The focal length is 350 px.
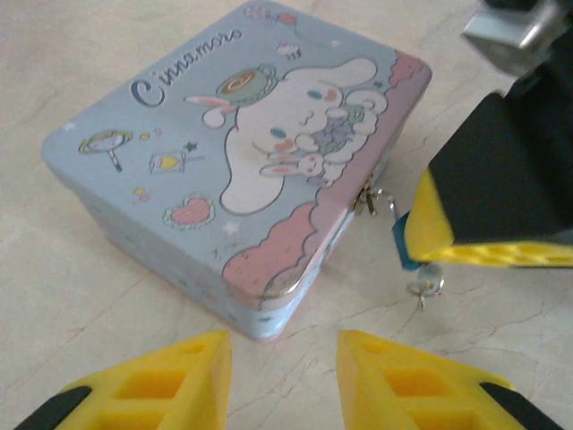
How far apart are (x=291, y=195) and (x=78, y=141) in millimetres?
96

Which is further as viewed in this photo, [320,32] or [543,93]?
[320,32]

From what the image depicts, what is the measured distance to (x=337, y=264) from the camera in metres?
0.211

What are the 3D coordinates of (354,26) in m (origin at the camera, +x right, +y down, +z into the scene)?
(0.075, -0.196, 0.360)

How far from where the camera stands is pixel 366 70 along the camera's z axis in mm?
192

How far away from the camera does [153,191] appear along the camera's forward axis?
0.143 meters

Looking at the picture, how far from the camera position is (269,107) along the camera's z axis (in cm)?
17.2

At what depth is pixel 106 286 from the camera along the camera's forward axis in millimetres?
196

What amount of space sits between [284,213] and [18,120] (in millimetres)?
243

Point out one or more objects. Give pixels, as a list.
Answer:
- small silver ring [424, 286]

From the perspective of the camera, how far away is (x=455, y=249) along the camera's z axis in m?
0.129

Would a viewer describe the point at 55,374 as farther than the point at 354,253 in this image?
No

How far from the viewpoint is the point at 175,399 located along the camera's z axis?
60 mm

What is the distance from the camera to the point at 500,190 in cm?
11.4

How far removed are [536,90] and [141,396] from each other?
149 millimetres

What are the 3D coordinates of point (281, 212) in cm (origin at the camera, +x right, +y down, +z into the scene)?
(0.0, -0.1, 14.0)

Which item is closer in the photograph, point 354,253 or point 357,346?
point 357,346

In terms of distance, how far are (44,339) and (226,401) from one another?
0.142m
